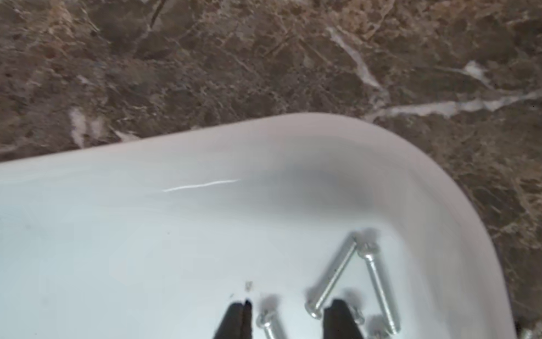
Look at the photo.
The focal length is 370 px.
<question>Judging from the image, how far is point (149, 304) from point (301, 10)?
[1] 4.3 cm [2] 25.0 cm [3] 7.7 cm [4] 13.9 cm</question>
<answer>[4] 13.9 cm</answer>
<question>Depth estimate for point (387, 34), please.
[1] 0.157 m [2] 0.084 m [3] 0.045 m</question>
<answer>[1] 0.157 m</answer>
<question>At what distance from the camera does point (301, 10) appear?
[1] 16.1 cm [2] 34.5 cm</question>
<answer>[1] 16.1 cm</answer>
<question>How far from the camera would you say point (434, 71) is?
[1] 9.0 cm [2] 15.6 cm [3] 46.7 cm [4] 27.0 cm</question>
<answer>[2] 15.6 cm</answer>
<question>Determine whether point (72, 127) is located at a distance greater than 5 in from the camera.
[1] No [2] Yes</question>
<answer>[2] Yes</answer>
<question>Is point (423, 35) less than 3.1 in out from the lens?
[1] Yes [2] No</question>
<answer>[2] No</answer>
